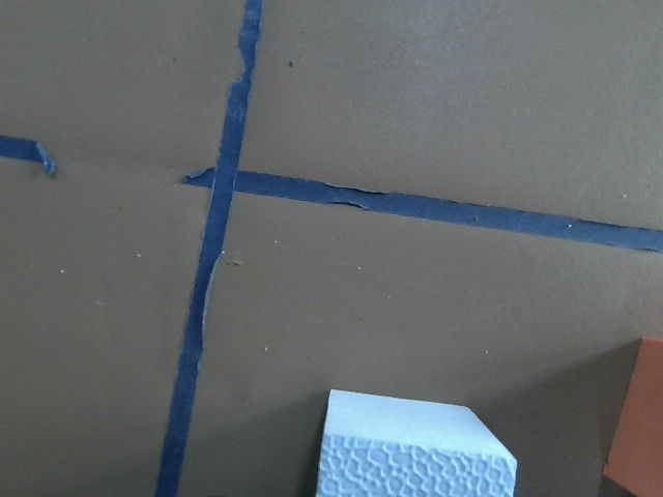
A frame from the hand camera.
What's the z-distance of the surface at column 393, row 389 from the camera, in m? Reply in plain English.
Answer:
The range from the camera to the surface at column 393, row 389 is 0.204 metres.
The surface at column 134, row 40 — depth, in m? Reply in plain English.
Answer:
Looking through the camera, the surface at column 134, row 40 is about 0.220 metres away.
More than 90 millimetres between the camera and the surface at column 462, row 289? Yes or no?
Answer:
Yes
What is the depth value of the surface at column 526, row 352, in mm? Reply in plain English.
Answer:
The distance from the camera to the surface at column 526, row 352 is 203 millimetres.
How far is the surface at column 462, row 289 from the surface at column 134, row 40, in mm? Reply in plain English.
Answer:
The segment joining the surface at column 462, row 289 and the surface at column 134, row 40 has a length of 186 millimetres.
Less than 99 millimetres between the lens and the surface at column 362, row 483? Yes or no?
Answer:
No
